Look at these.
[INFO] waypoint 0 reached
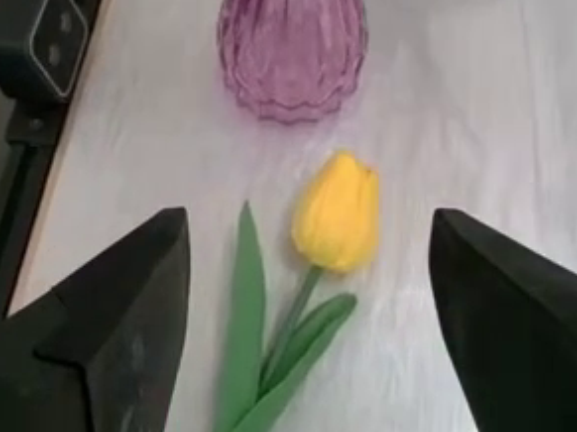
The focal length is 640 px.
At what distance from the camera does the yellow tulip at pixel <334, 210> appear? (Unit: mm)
258 mm
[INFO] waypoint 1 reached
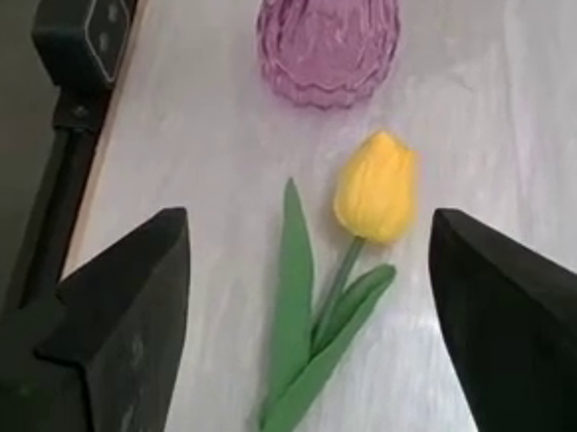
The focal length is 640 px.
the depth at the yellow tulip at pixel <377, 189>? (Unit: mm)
274 mm
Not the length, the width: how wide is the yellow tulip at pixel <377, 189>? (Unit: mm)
35 mm
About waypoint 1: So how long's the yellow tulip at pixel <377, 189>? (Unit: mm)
49 mm
